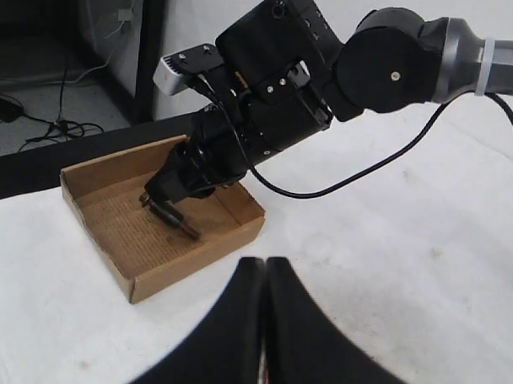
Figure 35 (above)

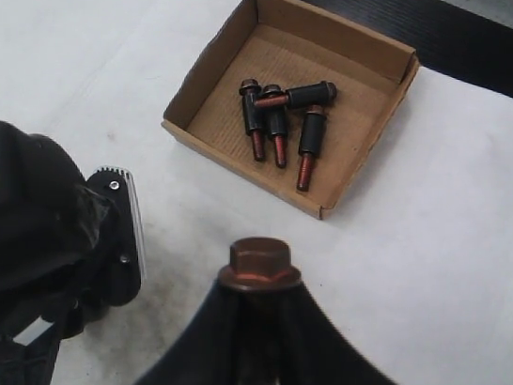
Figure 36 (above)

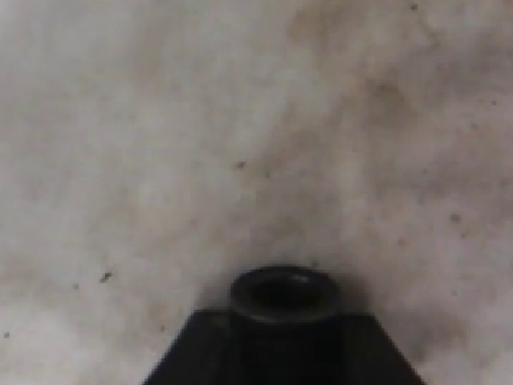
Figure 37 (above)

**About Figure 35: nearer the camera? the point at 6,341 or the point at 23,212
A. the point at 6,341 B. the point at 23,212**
A.

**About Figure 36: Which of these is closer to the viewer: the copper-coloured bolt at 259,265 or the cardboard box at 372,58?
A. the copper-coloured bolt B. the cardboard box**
A.

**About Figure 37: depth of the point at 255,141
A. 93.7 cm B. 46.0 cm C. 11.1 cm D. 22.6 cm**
C.

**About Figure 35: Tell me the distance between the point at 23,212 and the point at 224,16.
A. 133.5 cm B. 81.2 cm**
B.

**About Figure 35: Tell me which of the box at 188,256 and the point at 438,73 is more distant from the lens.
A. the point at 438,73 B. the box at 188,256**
B.

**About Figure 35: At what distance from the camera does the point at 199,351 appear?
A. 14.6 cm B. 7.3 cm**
B.

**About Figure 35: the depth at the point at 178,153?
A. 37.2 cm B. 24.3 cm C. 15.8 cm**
A.

